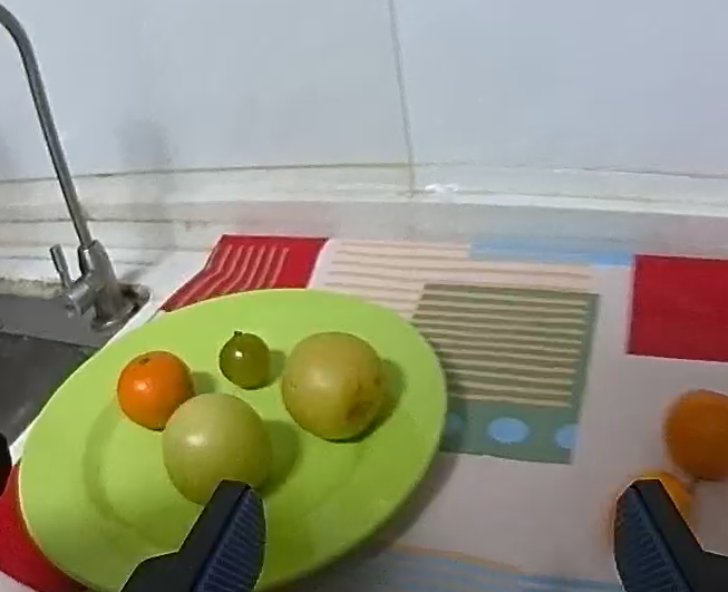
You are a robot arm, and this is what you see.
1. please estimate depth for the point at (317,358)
30.3 cm or so.
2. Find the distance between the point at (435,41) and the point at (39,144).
My estimate is 37.6 cm.
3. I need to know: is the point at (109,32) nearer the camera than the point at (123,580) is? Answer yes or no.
No.
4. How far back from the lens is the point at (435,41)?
Maybe 39.3 cm.
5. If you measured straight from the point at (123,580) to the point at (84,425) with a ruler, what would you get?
Close to 11.5 cm.
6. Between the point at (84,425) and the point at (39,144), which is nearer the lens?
That's the point at (84,425).
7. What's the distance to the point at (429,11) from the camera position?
I'd say 38.4 cm.
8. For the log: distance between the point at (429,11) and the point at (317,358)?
I'd say 22.1 cm.
